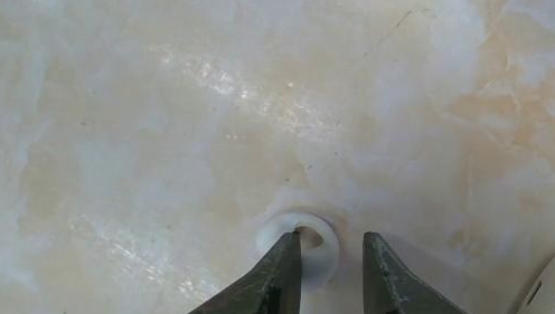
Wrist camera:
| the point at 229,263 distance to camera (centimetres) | 16.7 |
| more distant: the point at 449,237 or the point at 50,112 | point at 50,112 |
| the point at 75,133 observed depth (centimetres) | 17.8 |
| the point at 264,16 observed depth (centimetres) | 16.6 |
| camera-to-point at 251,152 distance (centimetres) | 16.7 |
